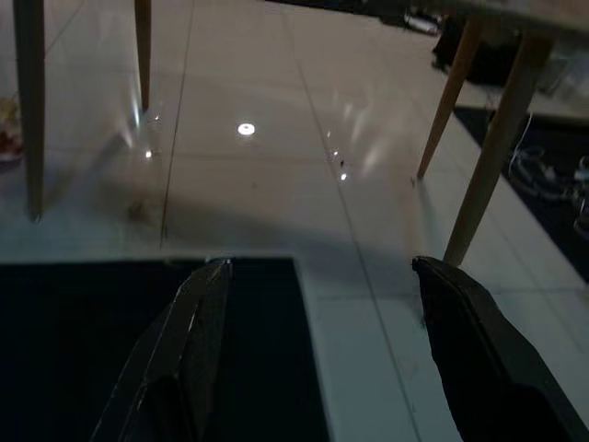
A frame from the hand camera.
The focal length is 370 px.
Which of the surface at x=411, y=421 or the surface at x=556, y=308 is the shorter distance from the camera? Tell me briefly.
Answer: Looks like the surface at x=411, y=421.
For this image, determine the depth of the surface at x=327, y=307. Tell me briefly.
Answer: 35.9 in, roughly.
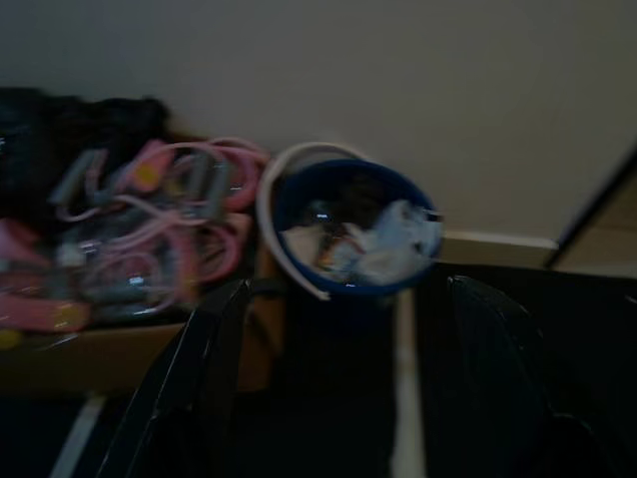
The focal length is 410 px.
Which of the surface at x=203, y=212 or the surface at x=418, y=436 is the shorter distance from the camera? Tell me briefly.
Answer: Looks like the surface at x=203, y=212.
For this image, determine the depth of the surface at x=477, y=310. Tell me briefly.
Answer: 3.4 in, roughly.
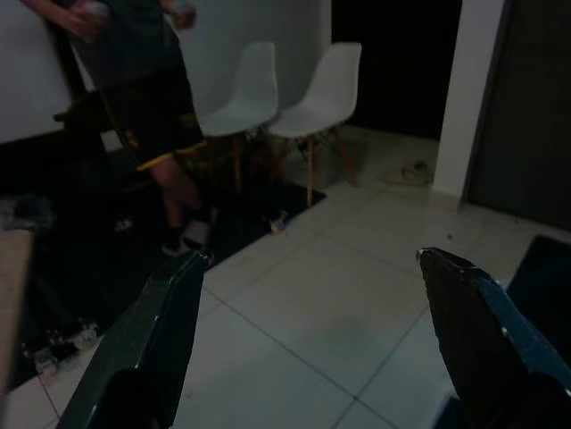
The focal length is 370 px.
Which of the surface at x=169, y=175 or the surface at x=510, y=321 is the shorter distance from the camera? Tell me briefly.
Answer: Looks like the surface at x=510, y=321.
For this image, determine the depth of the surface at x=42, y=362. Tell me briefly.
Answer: 40.3 in, roughly.
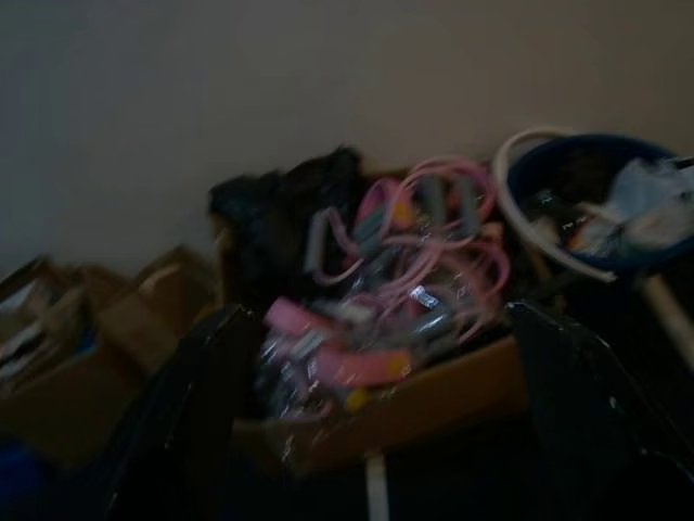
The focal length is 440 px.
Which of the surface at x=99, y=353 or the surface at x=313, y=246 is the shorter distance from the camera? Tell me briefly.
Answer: Looks like the surface at x=313, y=246.
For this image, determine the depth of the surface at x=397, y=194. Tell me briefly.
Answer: 26.4 in, roughly.
